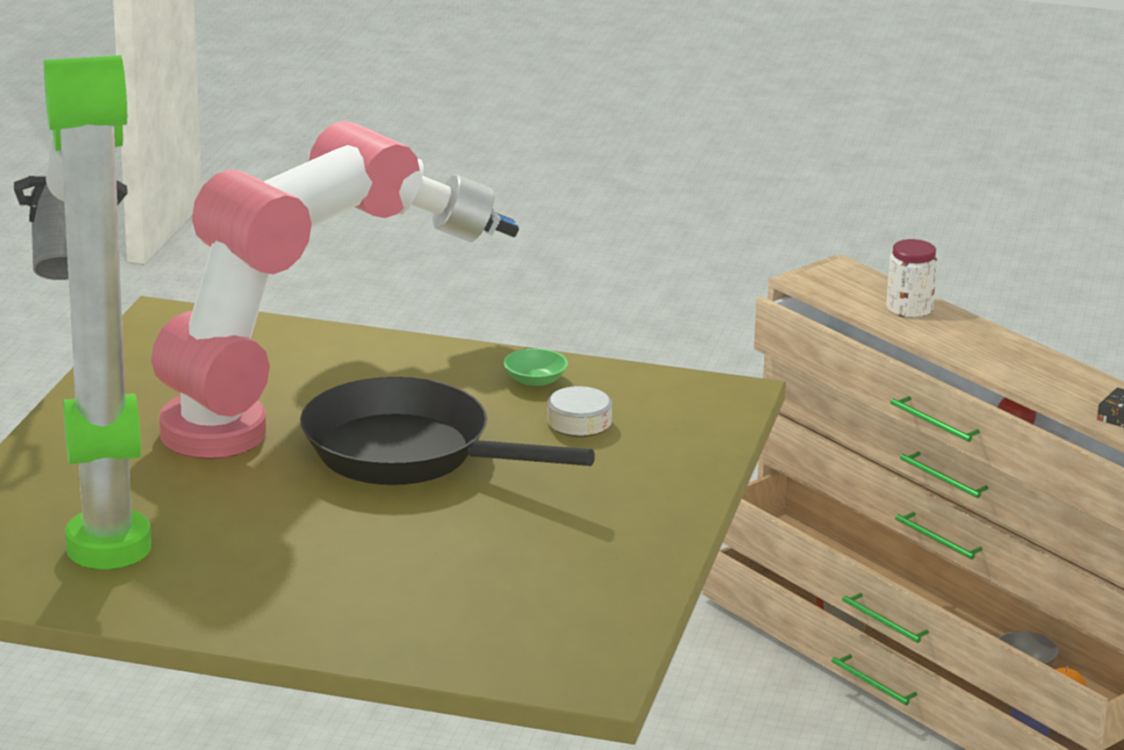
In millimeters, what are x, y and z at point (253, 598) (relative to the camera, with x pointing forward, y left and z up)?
(3354, 361, -262)

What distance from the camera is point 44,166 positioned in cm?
678.5

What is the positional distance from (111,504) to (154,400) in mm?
434

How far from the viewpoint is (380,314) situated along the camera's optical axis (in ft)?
19.964

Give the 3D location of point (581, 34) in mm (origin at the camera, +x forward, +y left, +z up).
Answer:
(7681, -53, 912)

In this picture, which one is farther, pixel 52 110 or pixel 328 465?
pixel 328 465

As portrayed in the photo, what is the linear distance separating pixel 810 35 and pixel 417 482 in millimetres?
4314

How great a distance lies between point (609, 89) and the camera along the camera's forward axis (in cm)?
731.7

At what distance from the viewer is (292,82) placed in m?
7.319

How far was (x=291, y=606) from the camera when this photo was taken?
3.340m

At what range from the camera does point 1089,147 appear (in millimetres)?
7023

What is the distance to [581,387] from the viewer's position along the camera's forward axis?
3784 millimetres

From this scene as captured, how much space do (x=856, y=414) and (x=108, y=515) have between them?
1.744 metres

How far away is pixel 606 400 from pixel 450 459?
25.9 cm

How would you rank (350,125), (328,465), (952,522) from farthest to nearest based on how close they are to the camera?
(952,522) → (350,125) → (328,465)

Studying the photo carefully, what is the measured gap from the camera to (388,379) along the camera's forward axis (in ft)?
12.390

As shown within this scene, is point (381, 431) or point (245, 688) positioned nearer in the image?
point (381, 431)
